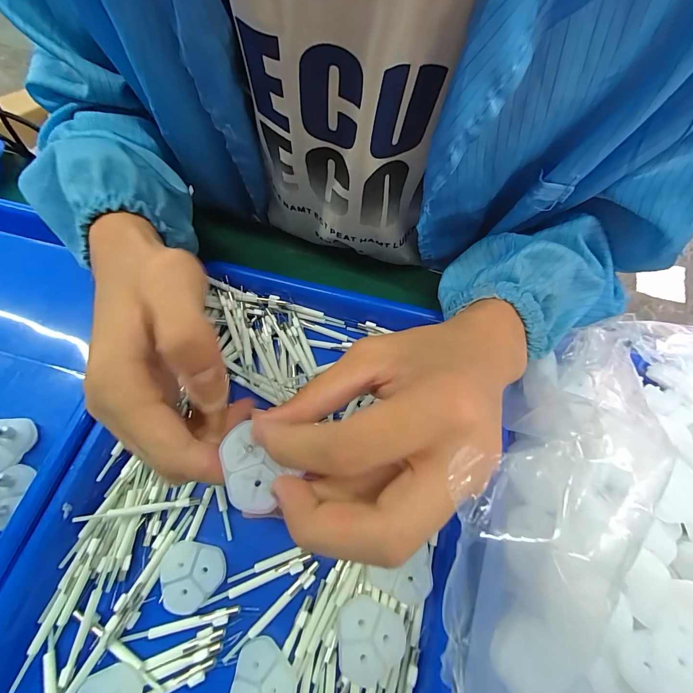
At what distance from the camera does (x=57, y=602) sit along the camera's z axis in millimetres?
206

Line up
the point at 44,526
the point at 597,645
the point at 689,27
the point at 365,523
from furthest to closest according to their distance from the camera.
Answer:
the point at 44,526
the point at 597,645
the point at 689,27
the point at 365,523

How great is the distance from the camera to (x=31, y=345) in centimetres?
28.5

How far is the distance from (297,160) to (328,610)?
274 millimetres

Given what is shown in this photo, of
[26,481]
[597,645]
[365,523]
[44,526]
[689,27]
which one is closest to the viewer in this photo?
[365,523]

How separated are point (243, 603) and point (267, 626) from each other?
0.061ft

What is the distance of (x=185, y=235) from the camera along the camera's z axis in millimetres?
235

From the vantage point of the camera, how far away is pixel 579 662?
0.579 feet

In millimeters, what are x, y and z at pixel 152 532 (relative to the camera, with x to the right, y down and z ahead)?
(-126, 121, 227)

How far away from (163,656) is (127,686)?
0.018 meters

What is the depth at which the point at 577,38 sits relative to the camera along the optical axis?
0.482 ft

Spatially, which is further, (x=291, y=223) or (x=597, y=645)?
(x=291, y=223)

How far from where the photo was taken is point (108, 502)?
226 mm

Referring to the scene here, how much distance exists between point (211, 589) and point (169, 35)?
0.316 metres

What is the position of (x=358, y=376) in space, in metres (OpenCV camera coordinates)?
(0.006, 0.014, 0.164)

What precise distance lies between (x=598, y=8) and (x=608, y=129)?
5.5 centimetres

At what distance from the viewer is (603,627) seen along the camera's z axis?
17.4 centimetres

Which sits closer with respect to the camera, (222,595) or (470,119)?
(470,119)

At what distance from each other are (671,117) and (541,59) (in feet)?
0.273

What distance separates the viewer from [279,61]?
0.169m

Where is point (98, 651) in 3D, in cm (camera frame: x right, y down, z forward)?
(-13.8, 16.9, 19.5)

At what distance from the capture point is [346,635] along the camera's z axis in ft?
0.621

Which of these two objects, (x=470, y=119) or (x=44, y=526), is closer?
(x=470, y=119)
